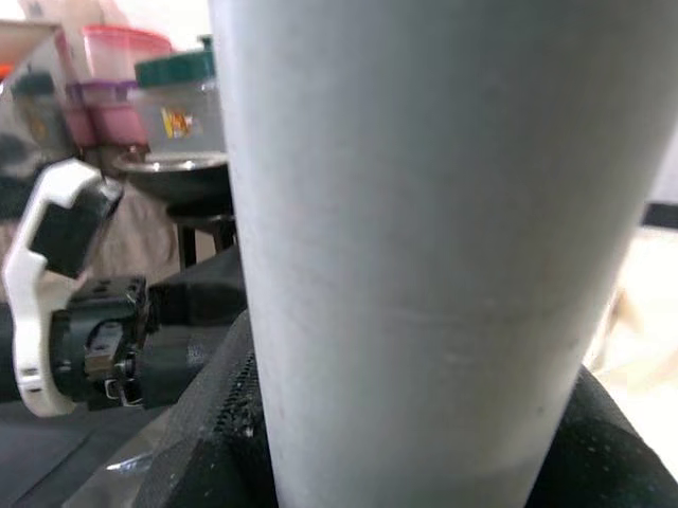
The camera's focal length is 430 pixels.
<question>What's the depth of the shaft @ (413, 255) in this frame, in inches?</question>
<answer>~1.9 in.</answer>
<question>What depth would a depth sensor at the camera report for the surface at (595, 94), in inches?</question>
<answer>~1.7 in.</answer>
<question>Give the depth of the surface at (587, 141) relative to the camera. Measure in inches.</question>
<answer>~1.7 in.</answer>
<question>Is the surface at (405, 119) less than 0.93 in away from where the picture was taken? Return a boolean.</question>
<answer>False</answer>
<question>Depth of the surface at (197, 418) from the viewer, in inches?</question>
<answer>~2.5 in.</answer>
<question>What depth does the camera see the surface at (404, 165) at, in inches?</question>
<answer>~1.8 in.</answer>
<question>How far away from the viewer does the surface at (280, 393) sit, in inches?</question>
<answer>~2.3 in.</answer>
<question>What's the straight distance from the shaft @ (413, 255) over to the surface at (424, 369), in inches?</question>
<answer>~0.6 in.</answer>
